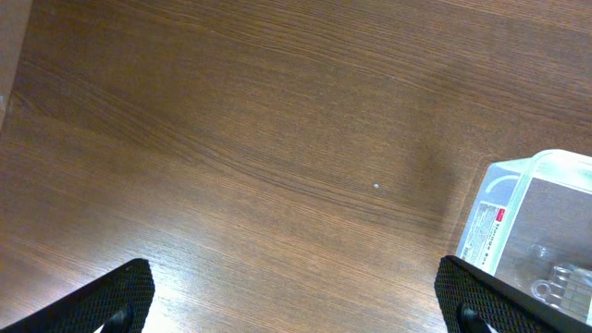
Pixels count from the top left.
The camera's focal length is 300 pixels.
(1) fingers to the container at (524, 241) how far
In cm, please.
Solution: 36.0cm
